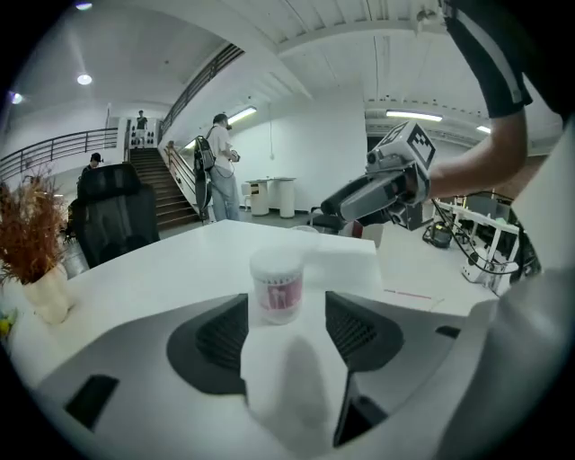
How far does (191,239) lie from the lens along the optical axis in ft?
1.242

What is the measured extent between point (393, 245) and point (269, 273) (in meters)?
2.393

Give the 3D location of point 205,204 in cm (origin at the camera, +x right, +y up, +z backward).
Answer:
(-86.5, 27.3, -128.5)

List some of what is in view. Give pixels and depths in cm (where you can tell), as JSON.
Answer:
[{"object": "black chair", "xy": [113, 225]}, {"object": "white table", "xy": [162, 269]}, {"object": "cotton swab container", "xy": [276, 286], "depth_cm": 11.5}, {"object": "pale vase", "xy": [49, 297]}]

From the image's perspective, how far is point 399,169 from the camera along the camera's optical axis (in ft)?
0.422

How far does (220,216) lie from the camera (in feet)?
5.152

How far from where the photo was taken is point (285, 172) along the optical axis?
2.695 metres

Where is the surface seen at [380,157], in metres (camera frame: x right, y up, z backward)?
(0.138, 0.108, -0.163)

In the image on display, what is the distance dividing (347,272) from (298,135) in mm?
2857

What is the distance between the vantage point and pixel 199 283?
20.6 centimetres

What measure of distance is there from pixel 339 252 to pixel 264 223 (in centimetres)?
203.9

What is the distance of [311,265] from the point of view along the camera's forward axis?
25.9cm

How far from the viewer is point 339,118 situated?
6.192 feet

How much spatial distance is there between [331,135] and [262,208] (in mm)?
1932

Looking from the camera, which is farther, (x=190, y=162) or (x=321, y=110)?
(x=190, y=162)

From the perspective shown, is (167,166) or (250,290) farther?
(167,166)

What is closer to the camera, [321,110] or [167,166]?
[321,110]

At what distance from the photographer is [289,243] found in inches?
14.10
